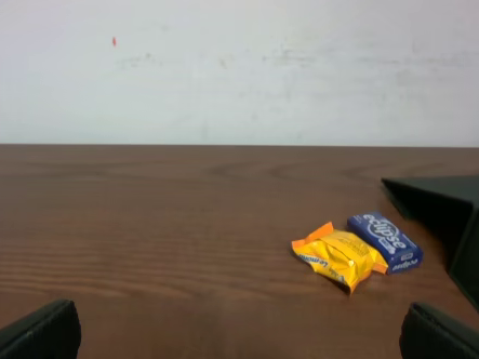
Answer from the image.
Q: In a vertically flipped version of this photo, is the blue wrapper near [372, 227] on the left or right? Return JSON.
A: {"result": "right"}
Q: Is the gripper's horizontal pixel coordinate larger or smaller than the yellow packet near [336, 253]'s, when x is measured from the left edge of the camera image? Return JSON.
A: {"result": "smaller"}
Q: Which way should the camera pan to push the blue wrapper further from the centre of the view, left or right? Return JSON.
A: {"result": "left"}
